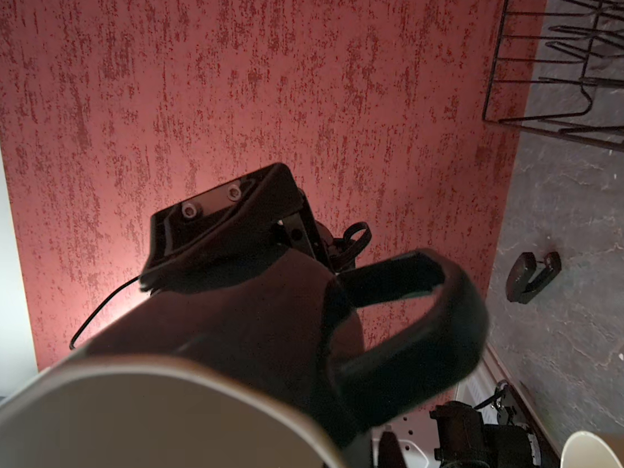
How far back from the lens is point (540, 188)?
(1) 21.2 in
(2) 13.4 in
1
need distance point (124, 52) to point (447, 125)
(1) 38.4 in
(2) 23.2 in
2
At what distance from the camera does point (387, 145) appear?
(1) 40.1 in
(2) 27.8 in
2
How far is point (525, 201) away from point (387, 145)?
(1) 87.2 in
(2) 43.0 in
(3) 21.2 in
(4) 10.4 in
4
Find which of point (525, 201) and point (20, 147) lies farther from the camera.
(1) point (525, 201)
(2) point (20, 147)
2
